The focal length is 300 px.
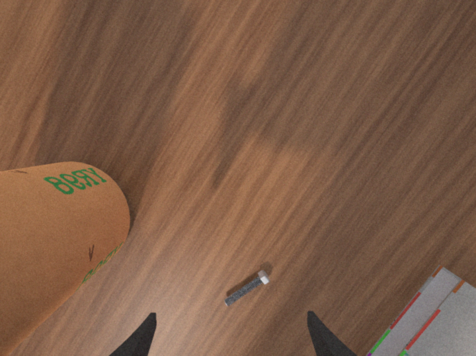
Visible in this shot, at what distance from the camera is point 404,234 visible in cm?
18.1

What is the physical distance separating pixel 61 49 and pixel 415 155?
0.213 m

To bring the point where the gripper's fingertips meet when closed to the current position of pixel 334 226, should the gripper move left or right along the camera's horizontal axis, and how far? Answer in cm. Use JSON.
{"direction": "right", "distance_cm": 6.1}

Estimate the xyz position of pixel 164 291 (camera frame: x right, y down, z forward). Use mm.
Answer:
(-47, 72, 189)

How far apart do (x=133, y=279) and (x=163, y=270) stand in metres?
0.020

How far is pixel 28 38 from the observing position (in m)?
0.168

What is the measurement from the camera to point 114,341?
0.195 meters

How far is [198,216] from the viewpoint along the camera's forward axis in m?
0.182

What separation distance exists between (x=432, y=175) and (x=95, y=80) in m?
0.205

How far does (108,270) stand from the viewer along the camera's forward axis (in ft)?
0.615

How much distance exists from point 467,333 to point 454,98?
0.134 m

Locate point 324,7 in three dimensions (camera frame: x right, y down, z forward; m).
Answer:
(0.047, -0.094, 0.163)

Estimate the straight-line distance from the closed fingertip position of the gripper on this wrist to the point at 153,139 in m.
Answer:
0.107

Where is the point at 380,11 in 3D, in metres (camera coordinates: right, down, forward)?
(0.078, -0.092, 0.163)

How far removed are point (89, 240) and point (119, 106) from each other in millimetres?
81

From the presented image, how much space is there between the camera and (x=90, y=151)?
17.7 centimetres

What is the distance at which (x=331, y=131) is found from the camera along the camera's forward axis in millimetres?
173

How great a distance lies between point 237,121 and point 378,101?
0.081 meters

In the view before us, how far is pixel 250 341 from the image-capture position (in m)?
0.193

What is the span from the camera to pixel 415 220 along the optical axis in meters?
0.179

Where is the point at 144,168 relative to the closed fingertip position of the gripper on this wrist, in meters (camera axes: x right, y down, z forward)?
(-0.054, -0.067, 0.049)
